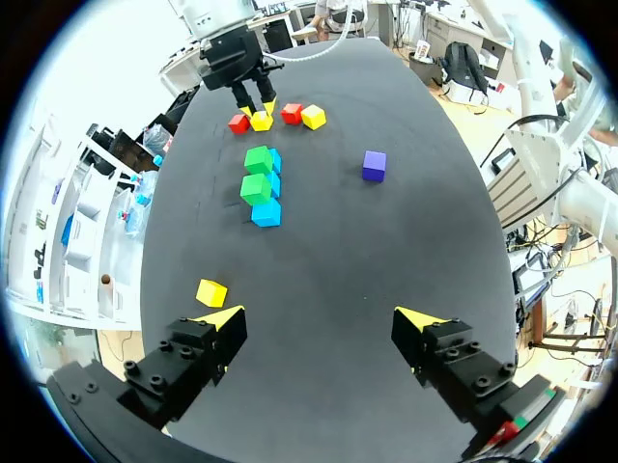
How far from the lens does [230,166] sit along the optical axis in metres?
0.34

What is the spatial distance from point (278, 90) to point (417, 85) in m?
0.33

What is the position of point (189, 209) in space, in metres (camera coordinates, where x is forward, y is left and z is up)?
(0.329, 0.244, 0.049)

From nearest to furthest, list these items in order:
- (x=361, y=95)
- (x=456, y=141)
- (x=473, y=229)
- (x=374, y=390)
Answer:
(x=374, y=390), (x=473, y=229), (x=456, y=141), (x=361, y=95)

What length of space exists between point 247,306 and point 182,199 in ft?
0.86

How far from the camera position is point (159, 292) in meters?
0.29

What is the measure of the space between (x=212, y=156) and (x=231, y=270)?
0.814ft

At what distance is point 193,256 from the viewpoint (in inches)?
11.67

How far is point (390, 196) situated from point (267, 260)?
191mm

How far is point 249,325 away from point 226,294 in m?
0.06

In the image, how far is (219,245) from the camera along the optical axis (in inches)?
11.48

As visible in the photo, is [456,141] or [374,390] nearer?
[374,390]

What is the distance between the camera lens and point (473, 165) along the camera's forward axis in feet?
0.83

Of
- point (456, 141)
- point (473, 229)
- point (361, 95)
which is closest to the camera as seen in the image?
point (473, 229)

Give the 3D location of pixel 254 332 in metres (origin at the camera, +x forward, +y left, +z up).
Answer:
(0.244, 0.086, -0.131)

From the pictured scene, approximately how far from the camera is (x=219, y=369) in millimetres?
67

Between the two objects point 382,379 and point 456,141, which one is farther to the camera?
point 456,141

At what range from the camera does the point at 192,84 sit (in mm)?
1926

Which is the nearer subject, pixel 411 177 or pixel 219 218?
pixel 411 177

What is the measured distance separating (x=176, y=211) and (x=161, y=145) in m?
1.87

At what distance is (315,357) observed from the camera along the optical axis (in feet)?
0.73

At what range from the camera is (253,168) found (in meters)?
0.26

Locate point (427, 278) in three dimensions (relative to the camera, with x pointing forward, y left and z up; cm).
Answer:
(22.5, -13.7, -5.3)
